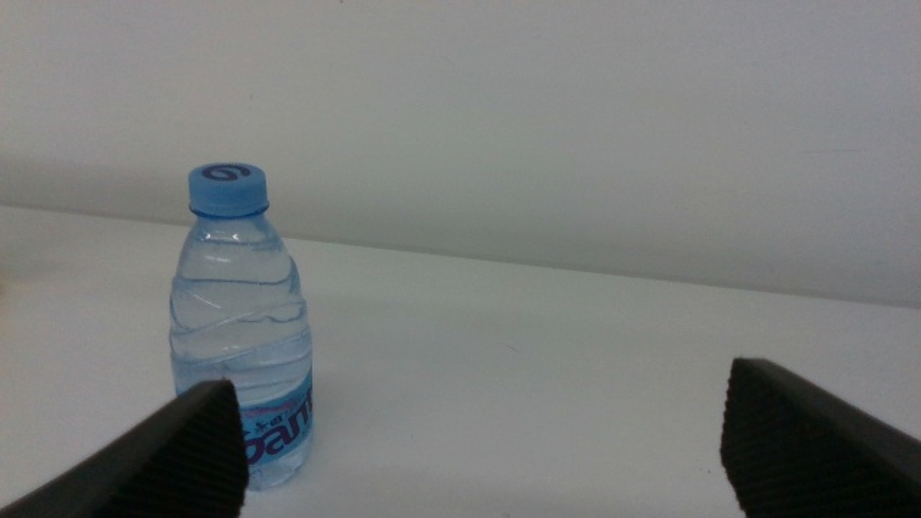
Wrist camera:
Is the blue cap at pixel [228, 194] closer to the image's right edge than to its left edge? no
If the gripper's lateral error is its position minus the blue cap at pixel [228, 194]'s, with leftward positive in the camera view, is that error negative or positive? negative
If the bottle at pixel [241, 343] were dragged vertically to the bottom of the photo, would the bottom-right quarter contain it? no
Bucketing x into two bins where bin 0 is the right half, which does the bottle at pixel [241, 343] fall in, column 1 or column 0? column 1
